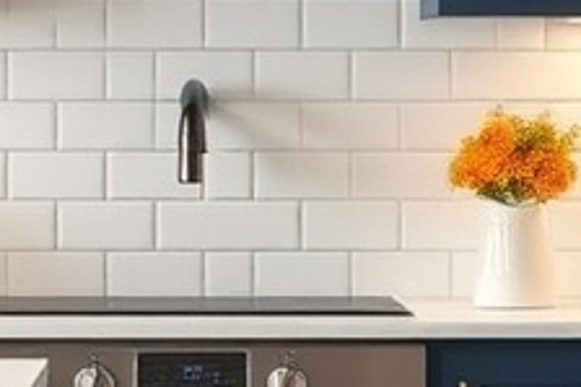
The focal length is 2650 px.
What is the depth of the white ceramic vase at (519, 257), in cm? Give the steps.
Endpoints: (514, 205), (514, 311)
Actual size ≈ 19.4 cm
Size in the image = 311 - 205 = 106 px
Depth = focal length × actual size / size in the image = 2650 × 19.4 / 106 = 485.0 cm
